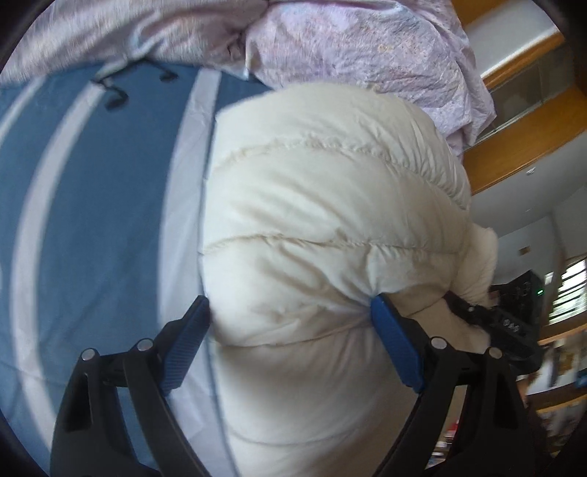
[request] Guess how far point (121,330) is from the lens. Report lengths in m.
[reply] In this image, the depth of point (121,330) is roughly 0.103 m.
[request] How far does the camera sit from the cream puffer jacket seen at (323,219) (m)? If something is missing from the image, reply "missing".
[reply] Seen from the camera, the cream puffer jacket seen at (323,219) lies at a depth of 0.095 m.
[request] depth from camera for point (380,335)
Report lengths in m.
[reply] The camera's distance to point (380,335) comes out to 0.095 m.
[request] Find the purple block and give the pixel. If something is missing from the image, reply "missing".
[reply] missing
